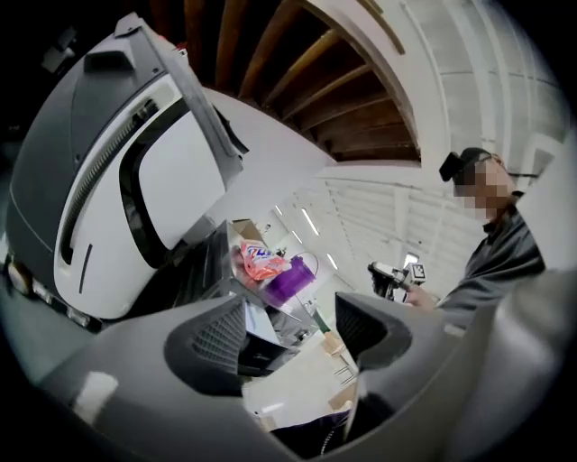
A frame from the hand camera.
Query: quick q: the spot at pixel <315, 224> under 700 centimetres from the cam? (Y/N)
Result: Y.
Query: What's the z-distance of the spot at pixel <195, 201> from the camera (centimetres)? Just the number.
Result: 33.9
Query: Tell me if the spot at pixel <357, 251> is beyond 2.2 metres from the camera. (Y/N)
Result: Y.
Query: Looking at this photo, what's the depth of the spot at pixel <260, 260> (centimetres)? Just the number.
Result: 46.5
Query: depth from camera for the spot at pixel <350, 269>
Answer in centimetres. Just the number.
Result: 520.8
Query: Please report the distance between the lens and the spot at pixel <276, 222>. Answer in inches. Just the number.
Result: 251.9
